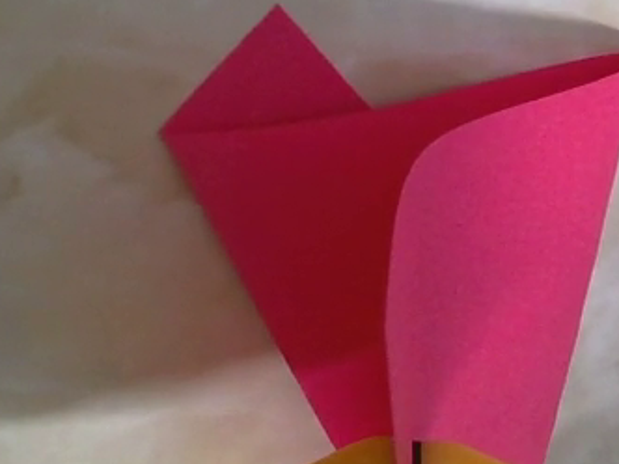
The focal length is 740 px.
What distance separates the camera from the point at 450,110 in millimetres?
95

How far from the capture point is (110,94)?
3.00 inches

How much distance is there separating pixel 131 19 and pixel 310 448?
0.076 meters

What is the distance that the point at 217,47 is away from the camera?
0.259ft

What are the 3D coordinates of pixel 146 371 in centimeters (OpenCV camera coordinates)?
(-2.0, 1.8, 9.7)

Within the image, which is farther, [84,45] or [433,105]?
[433,105]

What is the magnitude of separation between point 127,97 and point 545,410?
0.362 ft

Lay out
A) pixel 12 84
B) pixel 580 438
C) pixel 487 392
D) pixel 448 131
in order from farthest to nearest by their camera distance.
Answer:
pixel 580 438
pixel 487 392
pixel 448 131
pixel 12 84

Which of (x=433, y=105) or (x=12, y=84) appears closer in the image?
(x=12, y=84)

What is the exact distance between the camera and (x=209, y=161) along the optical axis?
0.084 meters

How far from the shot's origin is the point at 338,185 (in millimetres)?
90

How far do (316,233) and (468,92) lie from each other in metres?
0.029

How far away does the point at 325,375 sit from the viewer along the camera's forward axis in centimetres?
10.9

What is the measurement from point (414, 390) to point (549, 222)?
3.4 centimetres

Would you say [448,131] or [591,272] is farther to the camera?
[591,272]

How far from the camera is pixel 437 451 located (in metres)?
0.085

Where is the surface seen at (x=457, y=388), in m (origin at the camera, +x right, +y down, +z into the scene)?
(0.025, 0.026, 0.122)

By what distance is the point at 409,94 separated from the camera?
95 mm

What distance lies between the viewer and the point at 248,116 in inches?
3.30

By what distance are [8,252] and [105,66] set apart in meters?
0.022

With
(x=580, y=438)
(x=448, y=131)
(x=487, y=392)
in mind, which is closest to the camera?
(x=448, y=131)

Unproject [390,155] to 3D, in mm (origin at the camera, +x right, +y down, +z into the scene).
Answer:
(10, -10, 91)
